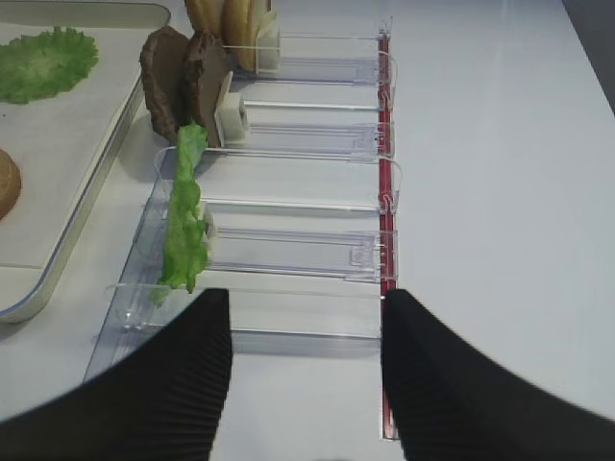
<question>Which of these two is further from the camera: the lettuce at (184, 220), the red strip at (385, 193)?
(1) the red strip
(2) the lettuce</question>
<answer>(1)</answer>
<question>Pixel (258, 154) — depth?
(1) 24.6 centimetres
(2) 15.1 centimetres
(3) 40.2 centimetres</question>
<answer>(3)</answer>
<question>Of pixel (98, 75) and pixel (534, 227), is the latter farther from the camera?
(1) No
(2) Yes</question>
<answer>(1)</answer>
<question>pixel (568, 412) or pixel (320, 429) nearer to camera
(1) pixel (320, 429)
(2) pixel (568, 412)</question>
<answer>(2)</answer>
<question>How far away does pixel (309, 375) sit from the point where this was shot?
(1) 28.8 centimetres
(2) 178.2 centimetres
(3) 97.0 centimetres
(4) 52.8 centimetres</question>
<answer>(1)</answer>
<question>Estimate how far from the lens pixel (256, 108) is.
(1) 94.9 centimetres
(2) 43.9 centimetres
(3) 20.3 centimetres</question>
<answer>(2)</answer>
